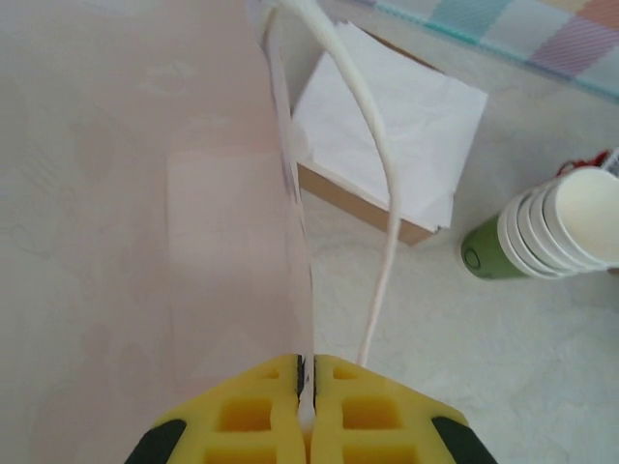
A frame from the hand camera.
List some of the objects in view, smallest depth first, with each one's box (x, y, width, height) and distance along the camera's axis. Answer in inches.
- stacked paper cup: [460, 167, 159, 112]; 12.6 in
- cardboard box: [298, 34, 142, 212]; 17.1 in
- white paper: [295, 23, 192, 208]; 17.7 in
- plaid cloth: [355, 0, 264, 102]; 21.9 in

